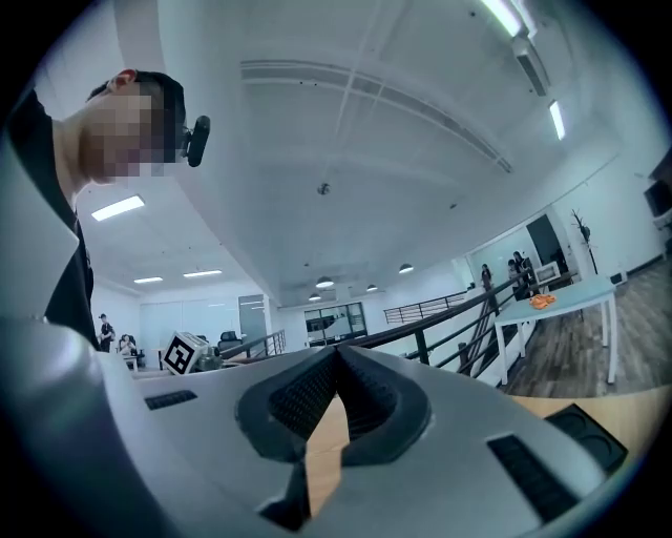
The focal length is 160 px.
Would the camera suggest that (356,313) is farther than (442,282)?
Yes

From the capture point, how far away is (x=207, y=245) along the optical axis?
11.963 feet

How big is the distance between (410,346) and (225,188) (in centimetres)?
924.6

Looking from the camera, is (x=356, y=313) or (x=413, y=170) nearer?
(x=413, y=170)

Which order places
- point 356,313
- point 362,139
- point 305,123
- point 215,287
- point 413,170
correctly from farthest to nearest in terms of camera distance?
point 356,313 > point 215,287 > point 413,170 > point 362,139 > point 305,123

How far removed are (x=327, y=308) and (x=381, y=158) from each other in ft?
20.587

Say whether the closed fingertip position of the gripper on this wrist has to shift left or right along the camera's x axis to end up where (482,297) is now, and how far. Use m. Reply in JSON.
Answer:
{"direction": "right", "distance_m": 1.617}

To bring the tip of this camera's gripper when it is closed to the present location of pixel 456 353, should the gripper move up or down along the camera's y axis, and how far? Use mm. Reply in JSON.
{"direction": "down", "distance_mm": 721}

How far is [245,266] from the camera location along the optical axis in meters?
2.293

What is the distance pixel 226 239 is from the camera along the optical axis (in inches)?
60.20

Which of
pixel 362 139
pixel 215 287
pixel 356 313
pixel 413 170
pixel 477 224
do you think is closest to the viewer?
pixel 362 139

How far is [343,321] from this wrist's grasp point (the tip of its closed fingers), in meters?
7.487

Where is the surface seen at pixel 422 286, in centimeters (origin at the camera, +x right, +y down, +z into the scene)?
(345.9, 83.8, 592.4)

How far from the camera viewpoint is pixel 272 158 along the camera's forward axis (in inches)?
80.86

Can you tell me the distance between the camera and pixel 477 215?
376.6cm

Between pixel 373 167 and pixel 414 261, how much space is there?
4.477 meters

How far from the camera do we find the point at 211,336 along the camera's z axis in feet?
13.172

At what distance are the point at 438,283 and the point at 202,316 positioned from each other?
827.4cm

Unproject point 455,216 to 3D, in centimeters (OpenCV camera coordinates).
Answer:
(360.8, -148.2, 408.1)

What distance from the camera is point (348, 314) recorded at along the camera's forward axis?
23.866ft

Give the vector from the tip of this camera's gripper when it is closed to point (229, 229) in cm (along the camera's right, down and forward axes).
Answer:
(-107.8, -41.7, 130.3)

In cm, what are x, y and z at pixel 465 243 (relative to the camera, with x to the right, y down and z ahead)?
(410.4, -71.1, 422.6)

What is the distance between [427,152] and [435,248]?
3.804m

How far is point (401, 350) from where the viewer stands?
7388 millimetres

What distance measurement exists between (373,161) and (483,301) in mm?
2660

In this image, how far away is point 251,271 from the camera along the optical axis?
100.21 inches

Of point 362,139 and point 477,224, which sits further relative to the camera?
point 477,224
